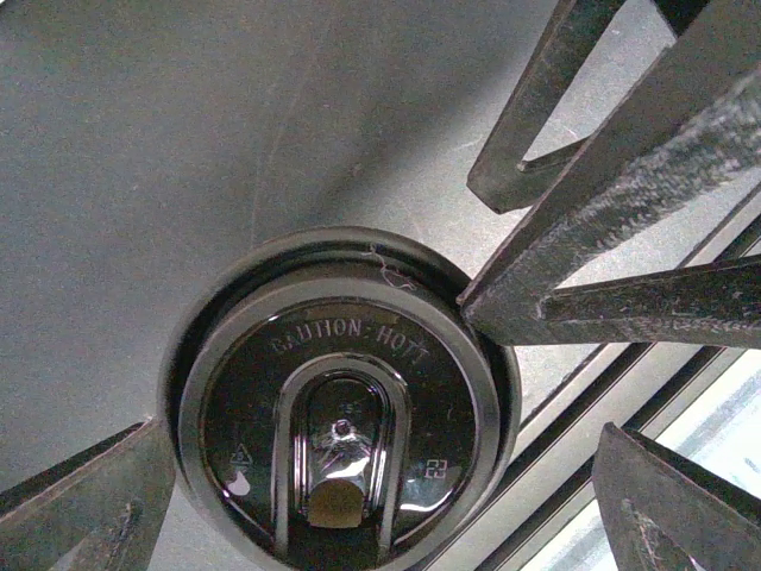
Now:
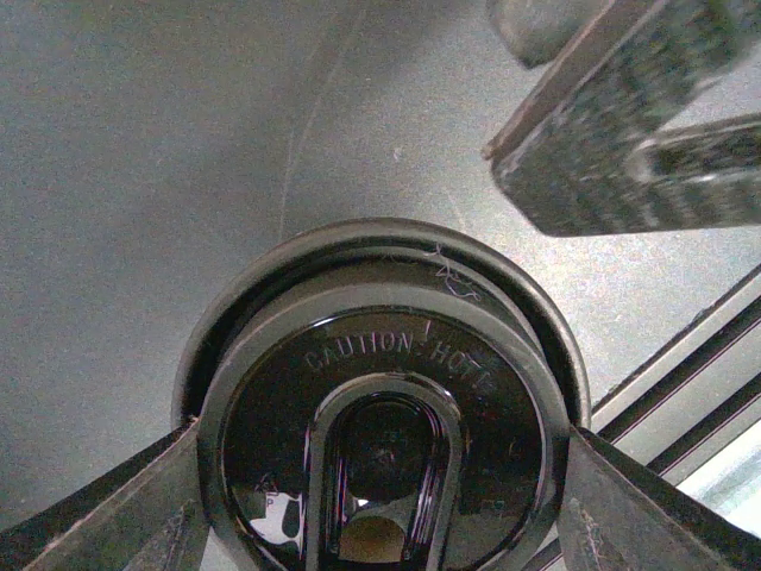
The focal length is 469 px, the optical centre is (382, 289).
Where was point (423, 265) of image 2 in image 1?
[369, 264]
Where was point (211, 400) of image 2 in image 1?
[192, 381]
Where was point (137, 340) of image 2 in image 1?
[120, 355]
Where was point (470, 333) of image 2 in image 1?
[404, 315]
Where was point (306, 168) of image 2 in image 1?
[273, 187]
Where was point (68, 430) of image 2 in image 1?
[55, 446]
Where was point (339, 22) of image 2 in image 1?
[297, 55]
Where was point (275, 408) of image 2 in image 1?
[245, 388]
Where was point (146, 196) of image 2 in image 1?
[125, 220]
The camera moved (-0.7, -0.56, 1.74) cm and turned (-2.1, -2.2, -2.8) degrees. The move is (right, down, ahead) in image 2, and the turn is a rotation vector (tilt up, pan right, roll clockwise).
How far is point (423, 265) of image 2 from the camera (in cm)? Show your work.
Match in image 1: (369, 264)
Lens distortion: small
Corrected for the turn = (369, 264) rotated by (2.1, 2.2, 2.8) degrees = (389, 247)
Disparity in x = 389 - 423 = -34 px
Pixels from centre = 389 - 382 = 7 px
Depth = (focal length × move right - pixels from centre × move ahead) / disparity = (469 × (-0.7) - 7 × 1.74) / (-34) = (-328.3 - 12.18) / (-34) = -340.48 / (-34) = 10.0 cm
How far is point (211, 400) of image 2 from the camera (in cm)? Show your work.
Match in image 1: (192, 381)
Lens distortion: small
Corrected for the turn = (192, 381) rotated by (2.1, 2.2, 2.8) degrees = (210, 353)
Disparity in y = 353 - 400 = -47 px
Pixels from centre = 353 - 289 = 64 px
Depth = (focal length × move down - pixels from centre × move ahead) / disparity = (469 × (-0.56) - 64 × 1.74) / (-47) = (-262.64 - 111.36) / (-47) = -374 / (-47) = 8.0 cm
